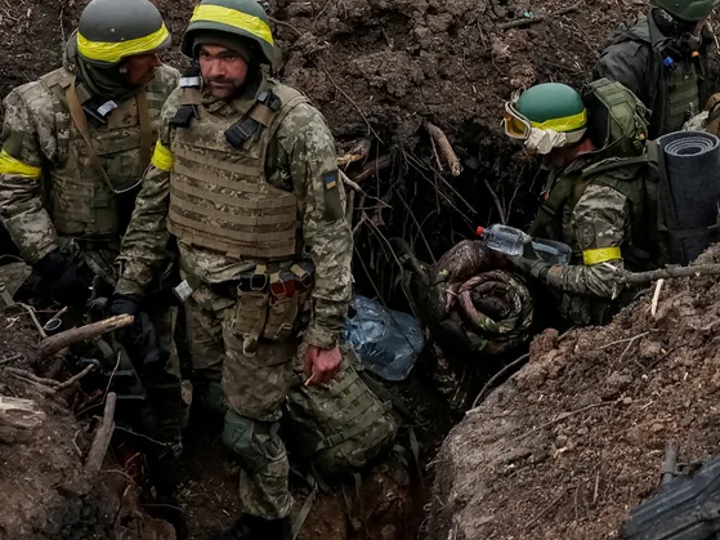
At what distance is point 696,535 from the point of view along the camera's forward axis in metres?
2.92

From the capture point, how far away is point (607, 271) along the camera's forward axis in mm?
5100

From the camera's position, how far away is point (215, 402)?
5.83 metres

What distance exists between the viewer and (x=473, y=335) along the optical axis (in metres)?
5.54

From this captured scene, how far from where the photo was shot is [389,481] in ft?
19.3

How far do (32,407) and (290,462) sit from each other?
6.48ft

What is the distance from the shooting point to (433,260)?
21.0 feet

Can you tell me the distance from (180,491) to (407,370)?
1.13 m

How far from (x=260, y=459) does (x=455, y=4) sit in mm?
2567

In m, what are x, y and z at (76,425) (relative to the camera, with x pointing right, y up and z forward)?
(-0.94, -0.52, 4.51)

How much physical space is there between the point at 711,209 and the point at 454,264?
3.88ft

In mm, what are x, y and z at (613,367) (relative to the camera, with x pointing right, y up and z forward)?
(859, -332, 4295)

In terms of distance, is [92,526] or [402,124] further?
[402,124]

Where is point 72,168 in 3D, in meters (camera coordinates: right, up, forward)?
(-1.17, 0.43, 5.37)

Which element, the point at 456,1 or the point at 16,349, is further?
the point at 456,1

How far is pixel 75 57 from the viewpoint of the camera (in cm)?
524

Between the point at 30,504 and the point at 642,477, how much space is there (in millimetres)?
1767

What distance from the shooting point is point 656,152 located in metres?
5.22

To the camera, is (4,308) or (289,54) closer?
(4,308)

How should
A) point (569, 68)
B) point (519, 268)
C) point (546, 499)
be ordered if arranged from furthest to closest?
1. point (569, 68)
2. point (519, 268)
3. point (546, 499)

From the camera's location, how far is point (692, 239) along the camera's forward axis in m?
5.09

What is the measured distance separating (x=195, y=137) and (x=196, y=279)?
0.58 m

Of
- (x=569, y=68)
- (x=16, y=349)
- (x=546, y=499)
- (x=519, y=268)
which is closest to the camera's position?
(x=546, y=499)
